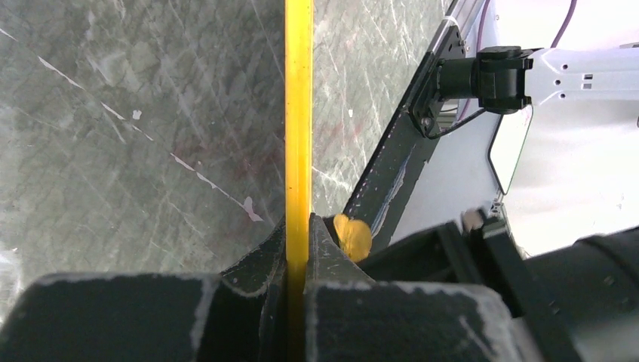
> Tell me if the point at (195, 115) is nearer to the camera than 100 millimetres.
No
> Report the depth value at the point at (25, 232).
Approx. 20.5 centimetres
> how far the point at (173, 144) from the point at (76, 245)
Approx. 9.8 centimetres
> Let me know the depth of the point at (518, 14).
Approx. 67.8 centimetres
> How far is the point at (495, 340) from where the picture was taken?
Approx. 3.1 centimetres
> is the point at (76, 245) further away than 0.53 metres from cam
No
